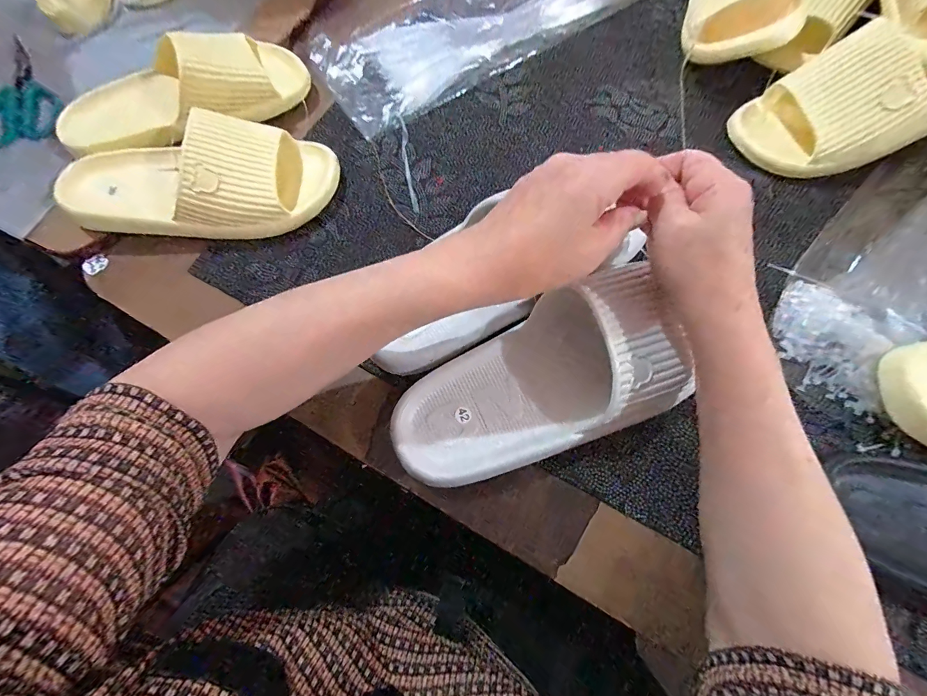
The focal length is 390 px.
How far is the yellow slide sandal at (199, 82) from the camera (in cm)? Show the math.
Edges: (55, 128), (305, 64)
Physical size ≈ 25.8 cm
Size in the image = √((305 − 55)² + (128 − 64)²) = 258 px
Depth = focal length × physical size ÷ size in the image = 390 × 25.8 ÷ 258 = 39.0 cm
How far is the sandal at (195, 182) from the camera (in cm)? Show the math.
Edges: (67, 166), (339, 182)
Physical size ≈ 25.0 cm
Size in the image = √((339 − 67)² + (182 − 166)²) = 272 px
Depth = focal length × physical size ÷ size in the image = 390 × 25.0 ÷ 272 = 35.8 cm
